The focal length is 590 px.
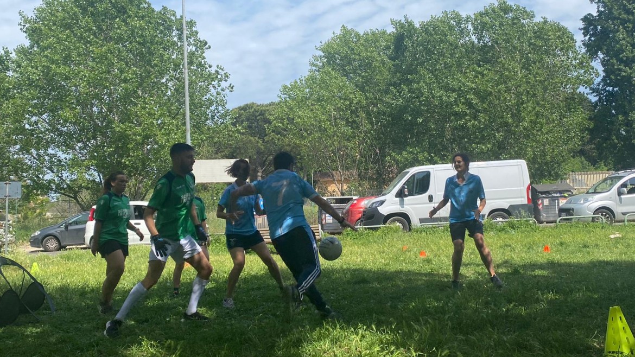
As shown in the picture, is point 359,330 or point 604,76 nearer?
point 359,330

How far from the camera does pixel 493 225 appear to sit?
15.7 m

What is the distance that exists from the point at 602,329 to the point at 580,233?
10.3 m

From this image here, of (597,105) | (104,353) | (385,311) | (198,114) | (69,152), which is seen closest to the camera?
(104,353)

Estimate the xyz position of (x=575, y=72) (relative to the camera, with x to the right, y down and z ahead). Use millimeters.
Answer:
(15014, -6173, 34094)

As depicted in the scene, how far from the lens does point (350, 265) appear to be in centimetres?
1005

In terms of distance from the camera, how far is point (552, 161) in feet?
105

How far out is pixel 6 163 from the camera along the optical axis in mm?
26078

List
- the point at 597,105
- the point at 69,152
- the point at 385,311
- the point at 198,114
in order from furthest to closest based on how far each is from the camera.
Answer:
the point at 597,105, the point at 198,114, the point at 69,152, the point at 385,311

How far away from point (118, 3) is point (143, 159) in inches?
388

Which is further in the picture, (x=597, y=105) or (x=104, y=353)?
(x=597, y=105)

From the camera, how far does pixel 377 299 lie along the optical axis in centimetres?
653

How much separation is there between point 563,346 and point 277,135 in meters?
41.4

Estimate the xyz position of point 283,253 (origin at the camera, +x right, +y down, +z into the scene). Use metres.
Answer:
(-0.31, 0.69, 5.38)

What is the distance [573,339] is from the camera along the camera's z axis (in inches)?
176

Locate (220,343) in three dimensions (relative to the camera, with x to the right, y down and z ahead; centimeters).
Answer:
(-81, 137, 486)

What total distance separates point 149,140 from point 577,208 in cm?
1844

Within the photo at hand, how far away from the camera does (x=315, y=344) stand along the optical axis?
4.54 m

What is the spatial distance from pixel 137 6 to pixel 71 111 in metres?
9.13

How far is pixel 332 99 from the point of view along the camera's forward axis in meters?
38.2

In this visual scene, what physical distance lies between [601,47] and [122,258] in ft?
123

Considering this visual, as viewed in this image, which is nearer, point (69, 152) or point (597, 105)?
point (69, 152)

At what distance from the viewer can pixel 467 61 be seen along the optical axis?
36188mm
